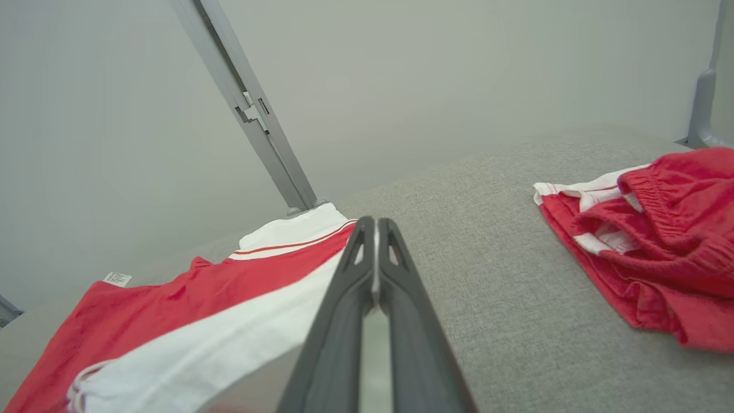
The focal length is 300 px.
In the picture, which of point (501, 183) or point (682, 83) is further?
point (682, 83)

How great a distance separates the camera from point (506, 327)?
0.190m

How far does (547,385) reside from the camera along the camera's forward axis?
0.520 feet

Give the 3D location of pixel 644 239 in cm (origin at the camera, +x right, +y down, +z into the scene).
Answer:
(16.5, 2.0, 17.6)

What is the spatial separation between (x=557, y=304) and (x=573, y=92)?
620mm

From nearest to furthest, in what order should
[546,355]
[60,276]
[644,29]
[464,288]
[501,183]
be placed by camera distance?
1. [546,355]
2. [464,288]
3. [501,183]
4. [644,29]
5. [60,276]

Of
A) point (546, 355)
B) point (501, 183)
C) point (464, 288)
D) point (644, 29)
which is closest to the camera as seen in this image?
point (546, 355)

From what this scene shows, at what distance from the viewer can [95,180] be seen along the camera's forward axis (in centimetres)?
66.5

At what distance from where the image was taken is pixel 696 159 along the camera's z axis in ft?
0.717

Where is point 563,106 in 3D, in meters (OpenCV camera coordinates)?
(0.423, -0.216, 0.640)

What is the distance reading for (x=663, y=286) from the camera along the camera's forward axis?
0.514 ft

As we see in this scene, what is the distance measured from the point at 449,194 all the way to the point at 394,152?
364 mm

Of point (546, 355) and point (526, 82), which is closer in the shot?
point (546, 355)

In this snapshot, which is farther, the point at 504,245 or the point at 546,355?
the point at 504,245

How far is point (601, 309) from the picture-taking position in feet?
0.591

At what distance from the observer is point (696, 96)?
0.646 m

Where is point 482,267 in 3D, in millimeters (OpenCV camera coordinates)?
(89, 47, 234)

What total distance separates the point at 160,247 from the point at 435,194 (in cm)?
76.0

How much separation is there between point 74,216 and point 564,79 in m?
1.164

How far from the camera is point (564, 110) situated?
0.644 meters

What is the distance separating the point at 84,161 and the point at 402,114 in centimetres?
70.9

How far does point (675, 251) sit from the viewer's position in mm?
163

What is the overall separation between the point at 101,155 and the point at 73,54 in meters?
0.205
